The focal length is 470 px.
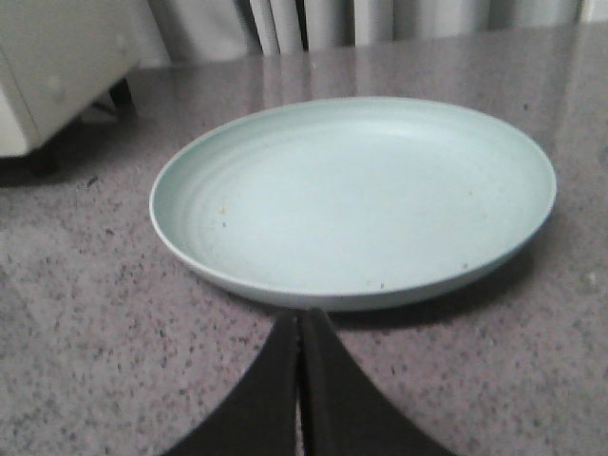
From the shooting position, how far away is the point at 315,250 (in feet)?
0.745

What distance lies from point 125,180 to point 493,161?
0.758ft

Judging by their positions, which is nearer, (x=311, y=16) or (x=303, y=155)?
(x=303, y=155)

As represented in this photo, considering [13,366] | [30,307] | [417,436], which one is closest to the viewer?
[417,436]

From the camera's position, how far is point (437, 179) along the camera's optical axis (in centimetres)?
27.1

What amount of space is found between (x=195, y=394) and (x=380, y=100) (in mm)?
231

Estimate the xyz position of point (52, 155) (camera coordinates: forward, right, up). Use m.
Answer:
(0.329, -0.173, 0.043)

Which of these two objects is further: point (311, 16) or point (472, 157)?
point (311, 16)

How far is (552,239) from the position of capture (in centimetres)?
22.5

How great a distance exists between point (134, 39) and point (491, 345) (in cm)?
40.5

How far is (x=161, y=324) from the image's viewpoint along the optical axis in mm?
199

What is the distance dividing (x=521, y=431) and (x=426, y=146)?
0.630 ft

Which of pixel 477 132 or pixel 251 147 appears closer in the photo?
pixel 477 132

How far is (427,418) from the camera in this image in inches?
6.03

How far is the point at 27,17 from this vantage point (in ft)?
0.940

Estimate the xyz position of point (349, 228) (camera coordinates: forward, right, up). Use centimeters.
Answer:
(24.0, 2.5, -0.6)

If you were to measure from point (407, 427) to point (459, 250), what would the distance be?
164 mm

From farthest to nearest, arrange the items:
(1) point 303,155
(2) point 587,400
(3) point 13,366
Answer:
1. (1) point 303,155
2. (3) point 13,366
3. (2) point 587,400

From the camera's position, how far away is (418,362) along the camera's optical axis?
17.2 cm

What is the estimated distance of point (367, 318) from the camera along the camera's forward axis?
0.191 metres

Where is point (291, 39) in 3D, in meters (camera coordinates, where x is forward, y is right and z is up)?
(0.574, -0.012, 0.217)

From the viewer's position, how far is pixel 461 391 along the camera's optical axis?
6.32 inches

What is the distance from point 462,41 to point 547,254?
398 millimetres
